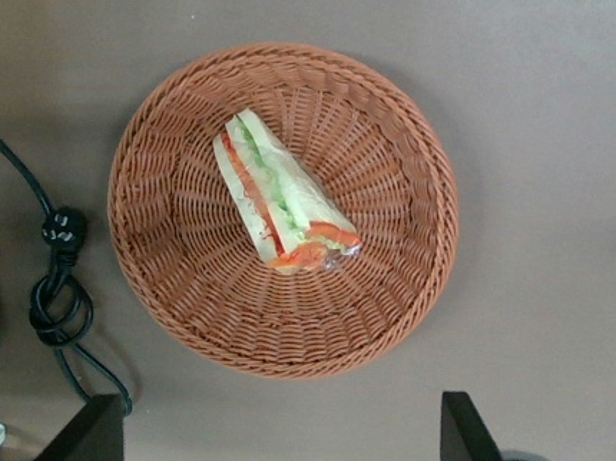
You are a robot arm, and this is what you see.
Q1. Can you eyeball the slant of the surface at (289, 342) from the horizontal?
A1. Approximately 57°

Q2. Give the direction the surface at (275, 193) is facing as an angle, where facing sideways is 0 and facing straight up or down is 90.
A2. Approximately 43°

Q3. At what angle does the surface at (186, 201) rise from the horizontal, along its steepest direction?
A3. Approximately 2°

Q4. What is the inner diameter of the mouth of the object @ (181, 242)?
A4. Approximately 10.8in

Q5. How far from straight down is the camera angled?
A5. Approximately 20°

